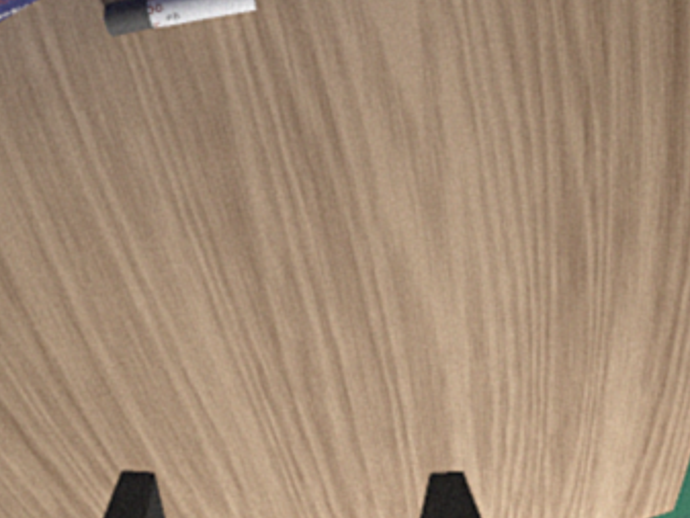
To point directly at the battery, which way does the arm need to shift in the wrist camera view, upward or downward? Seen from the hand camera, aiming at the battery calls for a shift up.
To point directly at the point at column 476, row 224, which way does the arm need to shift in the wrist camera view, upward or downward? Seen from the hand camera, aiming at the point at column 476, row 224 calls for a shift up.
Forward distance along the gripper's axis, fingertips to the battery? The gripper's remaining advance to be level with the battery is 9.8 centimetres.
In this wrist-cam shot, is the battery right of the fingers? No
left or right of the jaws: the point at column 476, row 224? The point at column 476, row 224 is positioned to the gripper's right.
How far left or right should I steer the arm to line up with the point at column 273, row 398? Seen from the wrist camera, the point at column 273, row 398 is offset from the fingertips by 0.8 centimetres to the left.
